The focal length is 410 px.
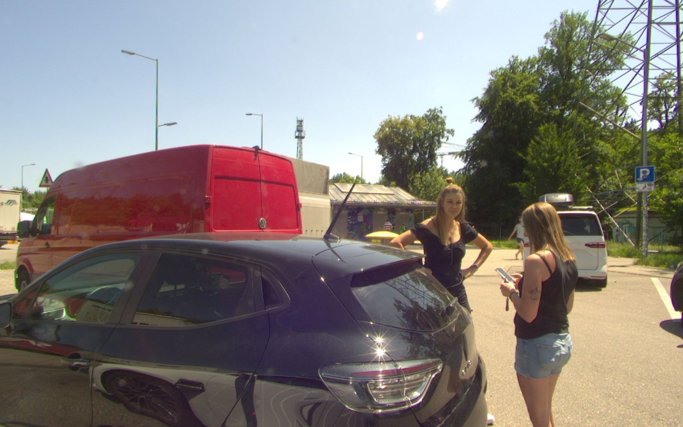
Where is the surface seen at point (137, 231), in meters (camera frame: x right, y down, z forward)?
(-2.83, 0.24, 5.58)

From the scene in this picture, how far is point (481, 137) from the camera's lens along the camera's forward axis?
5146cm

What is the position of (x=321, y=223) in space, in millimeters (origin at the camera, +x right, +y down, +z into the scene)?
(-463, 210, 9277)

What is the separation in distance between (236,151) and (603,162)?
187ft

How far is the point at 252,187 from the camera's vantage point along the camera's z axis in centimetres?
543

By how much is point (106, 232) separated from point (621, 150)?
6958cm

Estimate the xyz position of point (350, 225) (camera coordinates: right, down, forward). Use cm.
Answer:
(58, 84, 2945)

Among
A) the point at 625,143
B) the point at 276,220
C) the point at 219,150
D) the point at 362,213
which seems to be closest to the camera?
the point at 219,150

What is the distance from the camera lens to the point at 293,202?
6093 millimetres

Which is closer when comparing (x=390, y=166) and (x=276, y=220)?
(x=276, y=220)

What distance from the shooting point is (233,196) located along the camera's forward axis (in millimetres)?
5157

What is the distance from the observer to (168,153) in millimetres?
5440

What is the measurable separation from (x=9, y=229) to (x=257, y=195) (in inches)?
1243

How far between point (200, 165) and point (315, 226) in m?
4.33

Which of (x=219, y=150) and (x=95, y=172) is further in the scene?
(x=95, y=172)

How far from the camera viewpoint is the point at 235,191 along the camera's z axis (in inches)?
205

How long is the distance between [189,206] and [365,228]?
25.0 m

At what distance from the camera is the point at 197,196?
16.2 feet

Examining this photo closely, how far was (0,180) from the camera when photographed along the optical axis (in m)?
72.6

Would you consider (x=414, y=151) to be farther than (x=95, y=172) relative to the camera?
Yes

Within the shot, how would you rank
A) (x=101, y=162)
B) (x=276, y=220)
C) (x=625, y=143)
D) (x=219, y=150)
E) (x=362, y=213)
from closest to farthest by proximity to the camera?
(x=219, y=150), (x=276, y=220), (x=101, y=162), (x=362, y=213), (x=625, y=143)

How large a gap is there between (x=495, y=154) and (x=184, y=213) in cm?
4989

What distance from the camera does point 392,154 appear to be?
6337 cm
